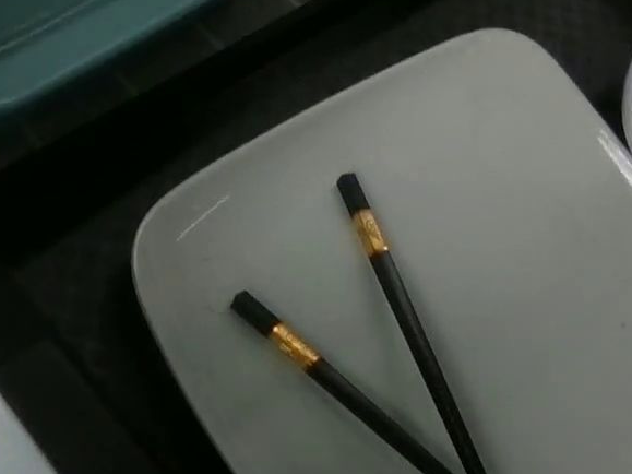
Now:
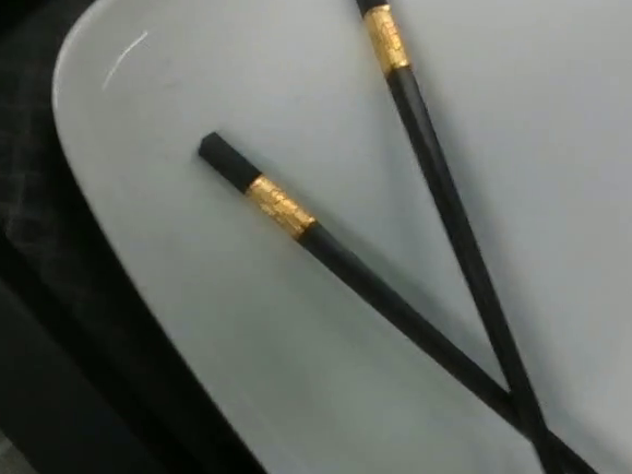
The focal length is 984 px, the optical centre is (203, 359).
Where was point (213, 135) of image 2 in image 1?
[244, 293]
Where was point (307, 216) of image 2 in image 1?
[313, 355]
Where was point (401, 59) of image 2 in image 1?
[382, 246]
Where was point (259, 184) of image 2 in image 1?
[277, 330]
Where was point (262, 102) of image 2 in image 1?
[278, 272]
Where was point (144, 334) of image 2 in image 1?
[191, 439]
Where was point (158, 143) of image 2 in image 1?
[202, 298]
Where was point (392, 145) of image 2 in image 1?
[376, 306]
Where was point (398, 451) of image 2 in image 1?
out of view
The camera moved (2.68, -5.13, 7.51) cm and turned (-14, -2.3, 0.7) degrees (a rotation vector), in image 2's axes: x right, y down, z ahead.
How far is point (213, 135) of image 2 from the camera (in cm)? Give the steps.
Match in image 1: (244, 293)
Lens distortion: small
Corrected for the turn = (244, 293) rotated by (14, 2.3, -0.7) degrees = (284, 41)
Disparity in y = 41 - 135 = -94 px
Pixels from centre = 41 - 359 = -318 px
Depth = (focal length * move down - pixels from centre * move ahead) / disparity = (984 * (-5.13) - (-318) * 7.51) / (-94) = (-5047.92 - (-2388.18)) / (-94) = -2659.74 / (-94) = 28.3 cm
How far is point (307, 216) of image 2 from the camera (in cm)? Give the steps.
Match in image 1: (313, 355)
Lens distortion: small
Corrected for the turn = (313, 355) rotated by (14, 2.3, -0.7) degrees = (356, 107)
Disparity in y = 107 - 216 = -109 px
Pixels from centre = 107 - 359 = -252 px
Depth = (focal length * move down - pixels from centre * move ahead) / disparity = (984 * (-5.13) - (-252) * 7.51) / (-109) = (-5047.92 - (-1892.52)) / (-109) = -3155.4 / (-109) = 28.9 cm
